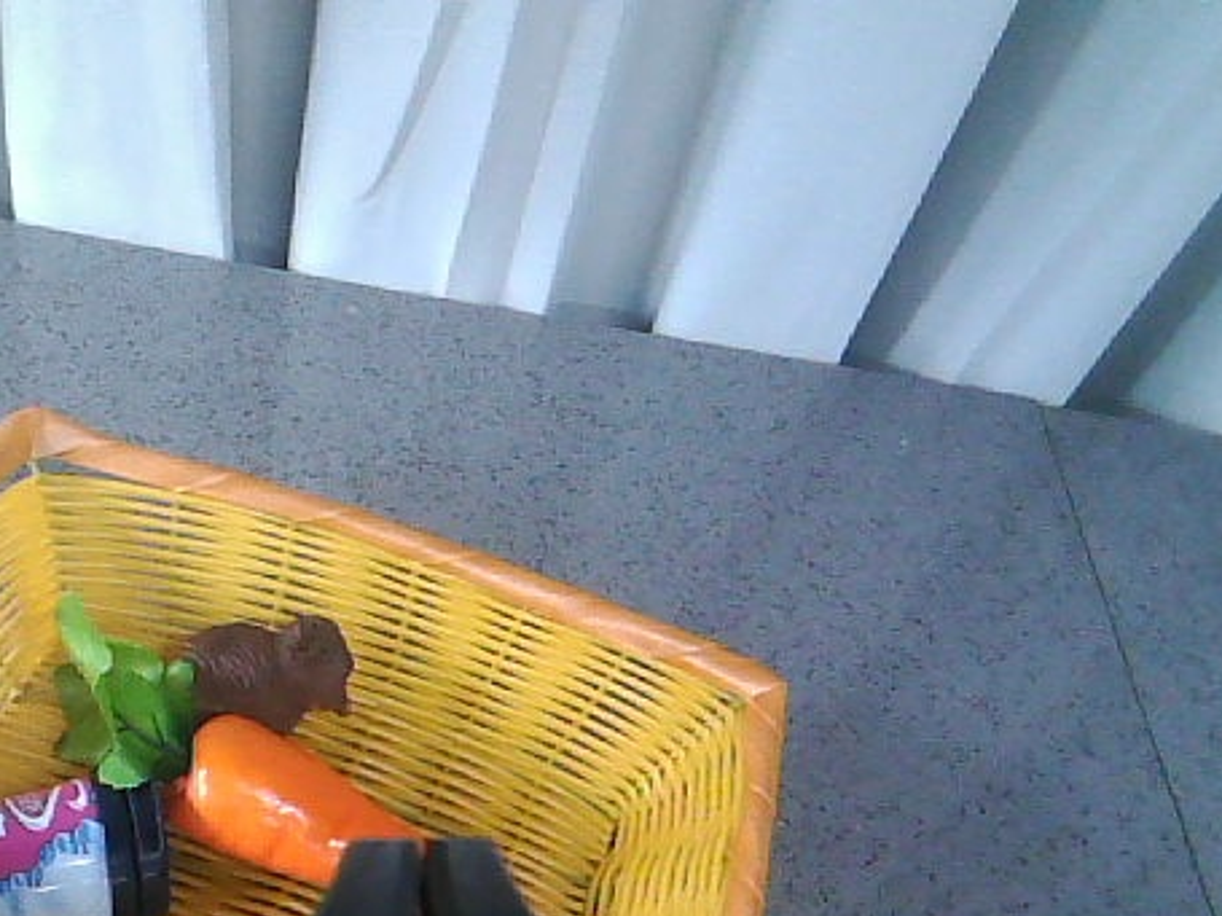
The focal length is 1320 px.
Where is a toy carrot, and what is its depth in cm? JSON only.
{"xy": [275, 799], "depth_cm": 40.0}
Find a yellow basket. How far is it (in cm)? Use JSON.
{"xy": [371, 549], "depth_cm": 45.7}
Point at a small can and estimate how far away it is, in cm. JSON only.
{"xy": [9, 874], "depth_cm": 37.5}
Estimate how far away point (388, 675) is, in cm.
47.6
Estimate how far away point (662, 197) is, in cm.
63.2
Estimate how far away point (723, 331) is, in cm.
66.1
